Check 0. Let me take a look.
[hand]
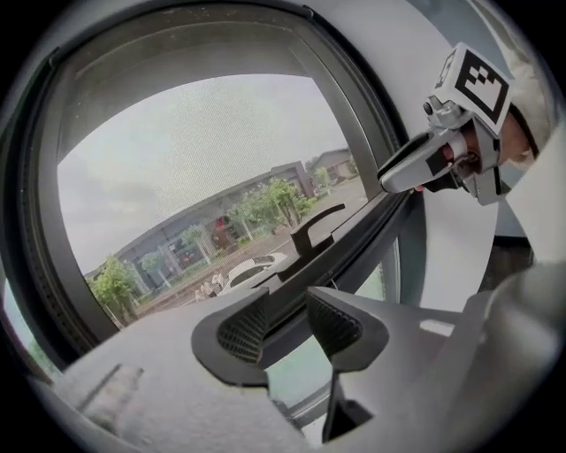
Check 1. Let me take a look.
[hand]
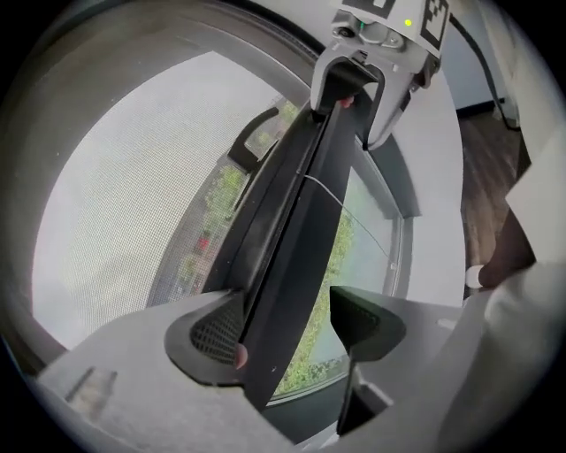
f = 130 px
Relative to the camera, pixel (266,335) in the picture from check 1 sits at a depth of 110 mm.
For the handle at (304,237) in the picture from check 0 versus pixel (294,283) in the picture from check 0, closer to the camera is pixel (294,283) in the picture from check 0.
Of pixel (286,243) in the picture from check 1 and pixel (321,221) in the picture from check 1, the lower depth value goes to pixel (286,243) in the picture from check 1.
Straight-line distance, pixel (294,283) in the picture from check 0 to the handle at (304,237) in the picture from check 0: 72 mm.
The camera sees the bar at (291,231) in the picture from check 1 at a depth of 129 mm.
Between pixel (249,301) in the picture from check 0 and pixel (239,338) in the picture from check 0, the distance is 26 mm.
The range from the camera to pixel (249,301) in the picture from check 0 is 81 mm.
